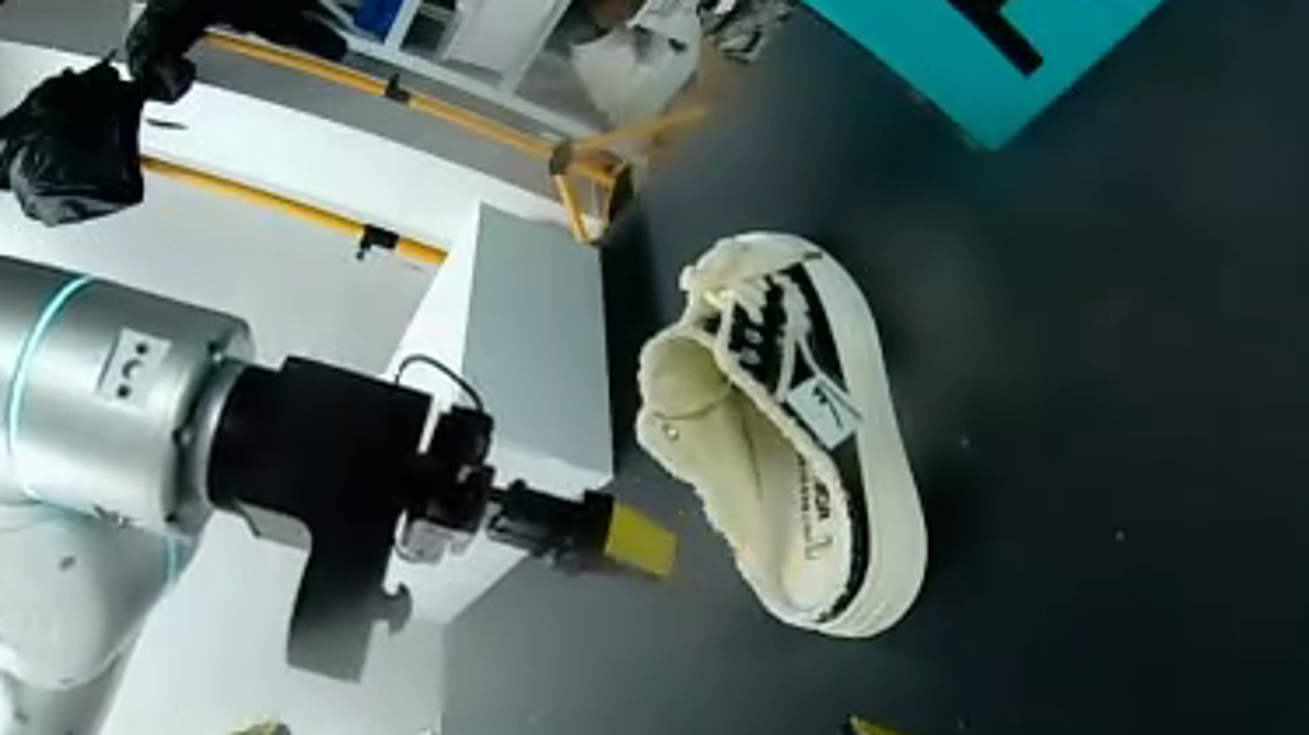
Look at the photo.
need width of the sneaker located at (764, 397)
Approx. 4.6 inches.
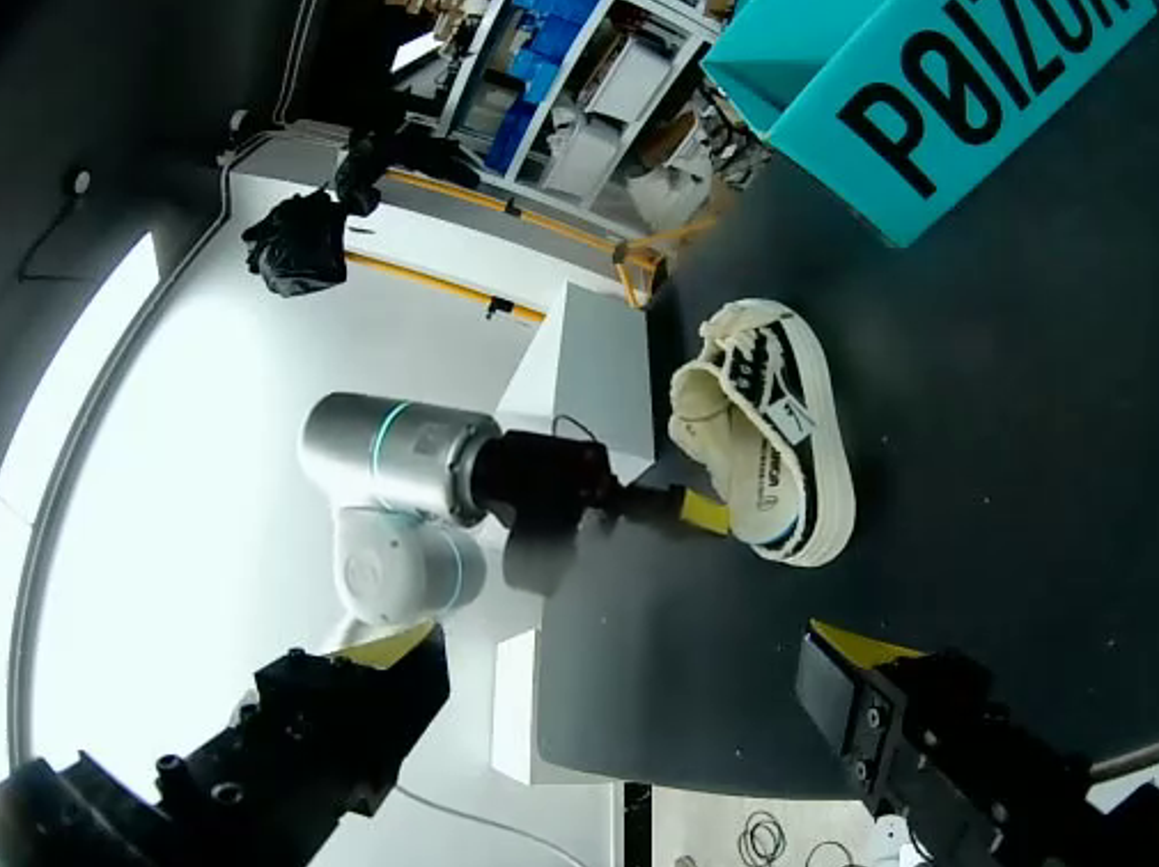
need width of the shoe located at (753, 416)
Approx. 4.7 inches.
